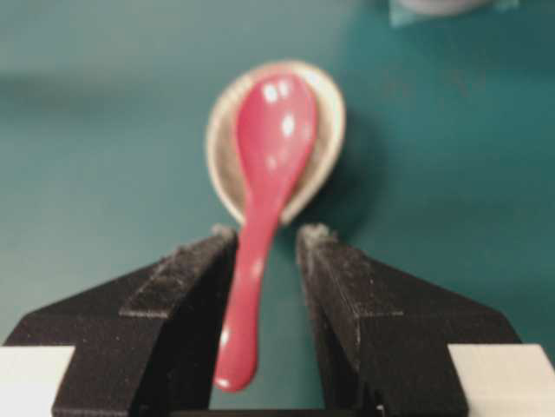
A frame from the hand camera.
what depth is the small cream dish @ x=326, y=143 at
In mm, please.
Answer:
249 millimetres
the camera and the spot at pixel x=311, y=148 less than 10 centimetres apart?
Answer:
no
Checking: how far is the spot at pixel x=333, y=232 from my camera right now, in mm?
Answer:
248 millimetres
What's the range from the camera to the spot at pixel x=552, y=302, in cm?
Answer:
21.0 centimetres
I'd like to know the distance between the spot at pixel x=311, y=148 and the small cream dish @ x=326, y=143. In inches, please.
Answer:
0.3 inches
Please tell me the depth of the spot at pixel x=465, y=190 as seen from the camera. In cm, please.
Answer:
24.4 centimetres
